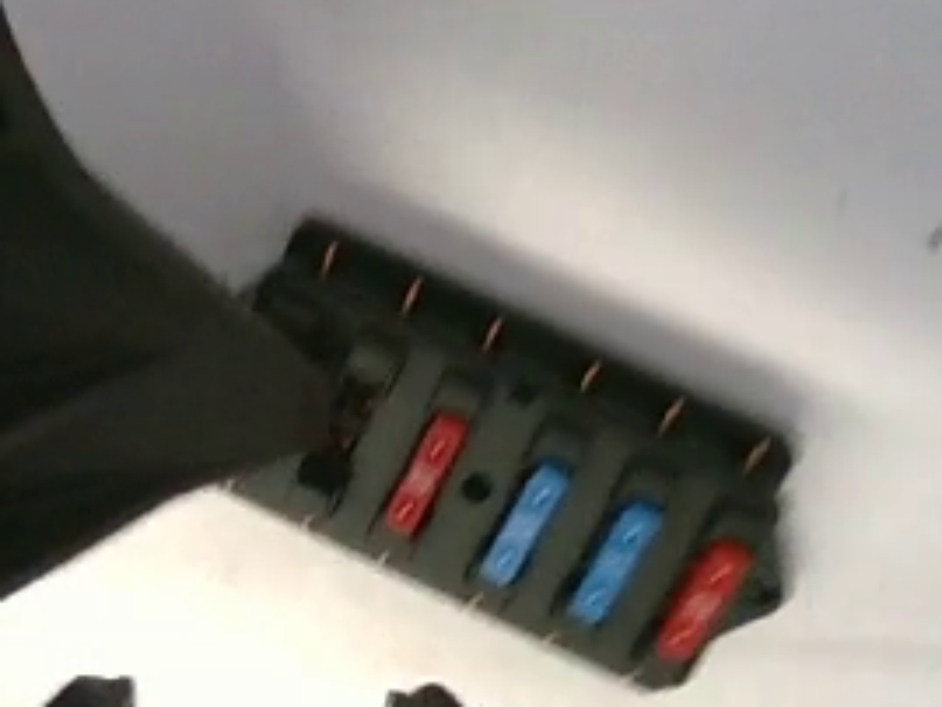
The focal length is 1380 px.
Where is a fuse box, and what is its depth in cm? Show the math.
Position in the image: (527, 474)
Edges: (452, 592), (569, 338)
Size in the image = √((569 - 452)² + (592 - 338)²) = 280 px
Physical size ≈ 4.8 cm
Depth = focal length · physical size / size in the image = 1380 · 4.8 / 280 = 23.7 cm
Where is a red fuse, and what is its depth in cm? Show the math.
Position in the image: (705, 596)
Edges: (672, 660), (732, 541)
Size in the image = √((732 - 672)² + (660 - 541)²) = 133 px
Physical size ≈ 2.3 cm
Depth = focal length · physical size / size in the image = 1380 · 2.3 / 133 = 23.9 cm
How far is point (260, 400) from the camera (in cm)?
21.1
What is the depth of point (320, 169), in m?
0.242
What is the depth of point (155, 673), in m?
0.279
